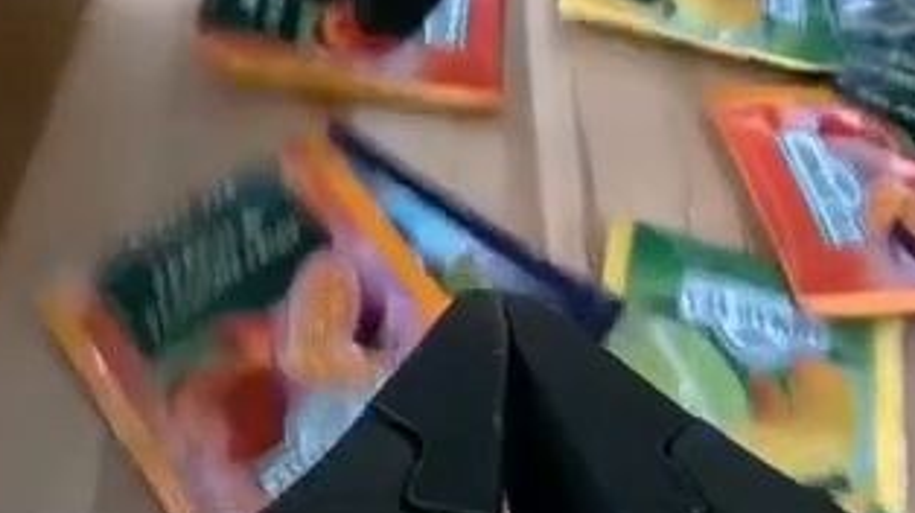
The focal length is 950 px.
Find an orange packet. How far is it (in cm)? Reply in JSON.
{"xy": [278, 39], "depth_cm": 23.0}
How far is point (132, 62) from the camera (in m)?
0.225
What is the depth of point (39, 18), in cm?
20.5
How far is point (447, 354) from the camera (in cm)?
8.6
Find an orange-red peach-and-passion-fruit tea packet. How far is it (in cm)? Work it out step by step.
Location: (243, 319)
Endpoints: (115, 427), (402, 243)
Apparent size = sqrt((402 - 115)**2 + (427 - 243)**2) = 341 px
Actual size ~ 6.5 cm
Depth = focal length * actual size / apparent size = 950 * 6.5 / 341 = 18.1 cm
